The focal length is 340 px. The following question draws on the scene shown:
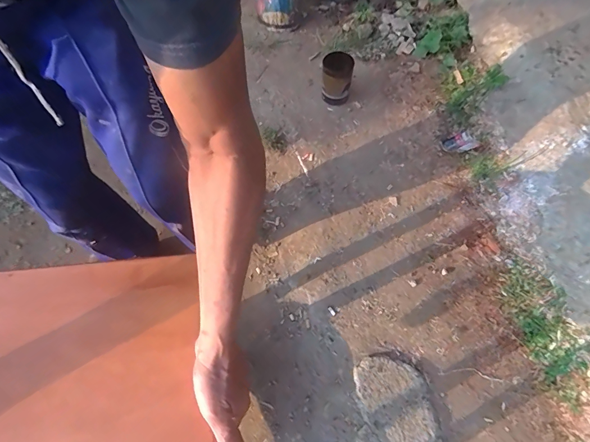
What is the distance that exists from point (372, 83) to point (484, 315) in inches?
34.00

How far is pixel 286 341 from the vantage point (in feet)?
3.01

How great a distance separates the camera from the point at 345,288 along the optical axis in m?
0.95

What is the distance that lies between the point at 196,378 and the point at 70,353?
0.19 metres

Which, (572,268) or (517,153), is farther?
(517,153)

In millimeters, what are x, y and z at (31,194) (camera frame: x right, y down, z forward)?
(-419, -42, 547)

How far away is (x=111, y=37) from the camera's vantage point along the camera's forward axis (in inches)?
17.05

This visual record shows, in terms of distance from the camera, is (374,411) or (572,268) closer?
(374,411)

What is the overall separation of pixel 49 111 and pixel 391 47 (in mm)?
1272

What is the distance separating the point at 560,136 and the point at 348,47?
0.78m

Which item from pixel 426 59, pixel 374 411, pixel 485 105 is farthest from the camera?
pixel 426 59

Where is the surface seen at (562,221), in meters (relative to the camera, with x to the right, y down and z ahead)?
(0.753, 0.001, 0.967)

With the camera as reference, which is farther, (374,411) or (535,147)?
(535,147)

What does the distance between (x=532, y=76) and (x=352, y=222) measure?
0.80 m

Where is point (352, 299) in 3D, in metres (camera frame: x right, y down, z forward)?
(0.156, 0.214, 0.938)

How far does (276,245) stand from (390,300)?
363 mm

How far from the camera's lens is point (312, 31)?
137.7cm

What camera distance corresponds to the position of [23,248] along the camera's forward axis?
1.02 metres

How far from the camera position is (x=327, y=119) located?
46.79 inches

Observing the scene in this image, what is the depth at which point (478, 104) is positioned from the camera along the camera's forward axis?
118.3 cm

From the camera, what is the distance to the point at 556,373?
0.86 m

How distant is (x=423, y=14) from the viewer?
1.41 m

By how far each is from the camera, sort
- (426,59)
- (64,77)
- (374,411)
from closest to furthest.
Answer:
1. (64,77)
2. (374,411)
3. (426,59)
